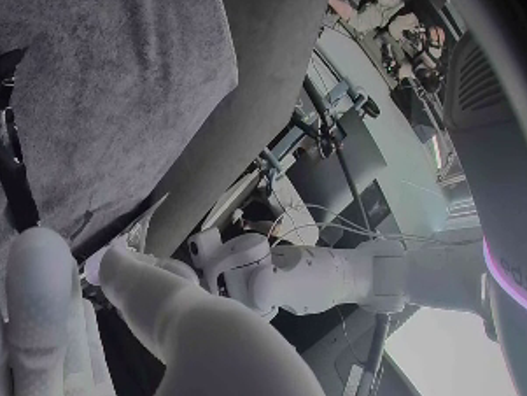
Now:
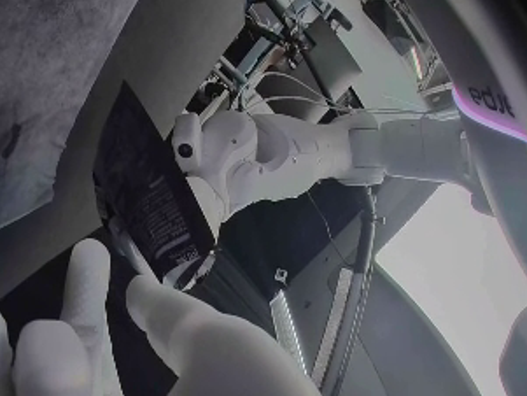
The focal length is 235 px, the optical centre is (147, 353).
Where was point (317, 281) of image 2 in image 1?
[325, 361]
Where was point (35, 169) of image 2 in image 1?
[94, 250]
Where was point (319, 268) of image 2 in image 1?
[327, 349]
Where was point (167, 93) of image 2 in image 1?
[213, 183]
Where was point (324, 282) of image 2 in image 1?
[332, 365]
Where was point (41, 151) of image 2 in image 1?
[102, 236]
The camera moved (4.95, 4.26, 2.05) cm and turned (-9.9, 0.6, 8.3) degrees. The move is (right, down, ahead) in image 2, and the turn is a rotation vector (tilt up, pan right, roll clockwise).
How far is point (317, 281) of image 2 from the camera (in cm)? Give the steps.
In image 1: (325, 361)
Lens distortion: too large to triangulate
Estimated depth ≈ 198.8 cm
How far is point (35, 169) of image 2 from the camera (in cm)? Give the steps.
In image 1: (94, 250)
Lens distortion: too large to triangulate
Estimated depth ≈ 23.0 cm
